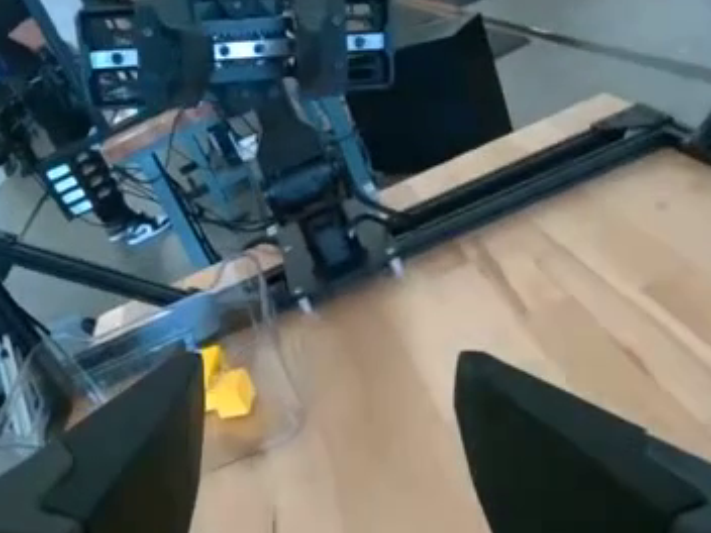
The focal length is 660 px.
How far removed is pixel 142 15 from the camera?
13.91 inches

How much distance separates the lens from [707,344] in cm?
47.9

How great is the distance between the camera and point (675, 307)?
20.40 inches

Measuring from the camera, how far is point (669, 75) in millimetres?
2796

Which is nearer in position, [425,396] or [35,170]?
[425,396]

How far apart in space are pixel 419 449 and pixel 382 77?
10.43 inches

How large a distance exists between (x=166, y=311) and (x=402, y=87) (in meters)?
2.052

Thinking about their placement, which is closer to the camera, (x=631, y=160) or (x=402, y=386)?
(x=402, y=386)

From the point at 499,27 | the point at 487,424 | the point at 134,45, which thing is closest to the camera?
the point at 487,424

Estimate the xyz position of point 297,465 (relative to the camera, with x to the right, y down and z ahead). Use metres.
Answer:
(-0.047, 0.157, 0.512)

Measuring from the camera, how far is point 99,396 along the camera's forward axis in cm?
67.3

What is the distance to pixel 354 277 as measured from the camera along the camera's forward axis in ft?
2.288

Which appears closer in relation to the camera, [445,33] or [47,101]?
[47,101]

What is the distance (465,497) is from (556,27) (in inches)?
150.37

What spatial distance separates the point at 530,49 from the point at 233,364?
3437 millimetres

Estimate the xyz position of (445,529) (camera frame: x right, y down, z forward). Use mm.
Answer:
(56, 168, 423)

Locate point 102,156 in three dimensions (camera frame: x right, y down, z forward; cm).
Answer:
(-73.5, -31.9, 180.6)

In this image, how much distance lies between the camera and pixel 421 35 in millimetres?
2534

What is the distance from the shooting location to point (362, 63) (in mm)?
416

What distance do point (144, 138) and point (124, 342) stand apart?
124.2cm

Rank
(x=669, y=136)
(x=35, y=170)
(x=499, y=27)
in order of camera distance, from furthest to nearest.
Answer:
(x=499, y=27)
(x=35, y=170)
(x=669, y=136)

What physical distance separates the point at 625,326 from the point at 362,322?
0.233 m

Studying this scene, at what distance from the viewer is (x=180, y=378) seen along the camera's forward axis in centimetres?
8.9
